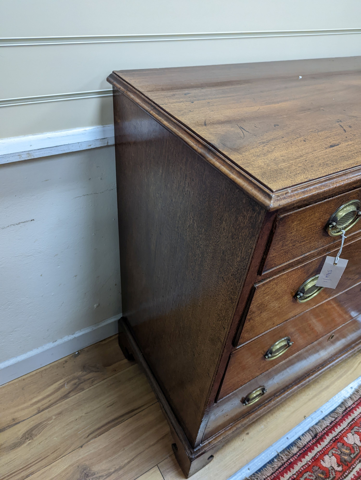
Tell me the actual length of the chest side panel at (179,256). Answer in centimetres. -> Around 66.1 cm.
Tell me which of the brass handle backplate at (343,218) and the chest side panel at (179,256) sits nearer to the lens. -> The brass handle backplate.
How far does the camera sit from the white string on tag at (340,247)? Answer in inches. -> Around 28.8 in.
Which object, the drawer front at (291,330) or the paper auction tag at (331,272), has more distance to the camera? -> The drawer front.
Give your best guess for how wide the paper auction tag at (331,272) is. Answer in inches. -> Around 1.5 in.
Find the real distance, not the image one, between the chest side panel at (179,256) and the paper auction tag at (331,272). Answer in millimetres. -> Around 279 mm.
